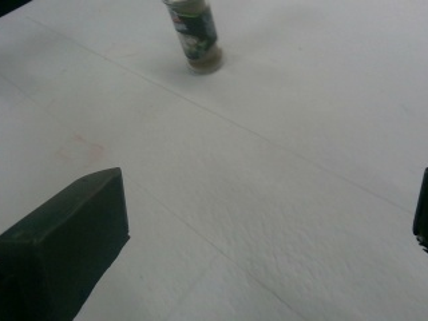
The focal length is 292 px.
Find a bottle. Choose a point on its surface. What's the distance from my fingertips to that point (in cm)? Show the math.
Where the fingertips would meet: pixel (265, 177), depth ≈ 11.2 cm
Bottle: pixel (198, 36), depth ≈ 26.7 cm
Ahead = object depth - fingertip depth = 26.7 - 11.2 = 15.5 cm
Right of the fingertips ≈ -5.0 cm
Down from the fingertips ≈ -12.0 cm
Distance = √(ahead² + right² + down²) = √(15.5² + (-5.0)² + (-12.0)²) = 20.2 cm
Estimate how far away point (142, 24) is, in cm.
38.3
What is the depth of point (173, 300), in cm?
18.2
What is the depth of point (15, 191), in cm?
25.4
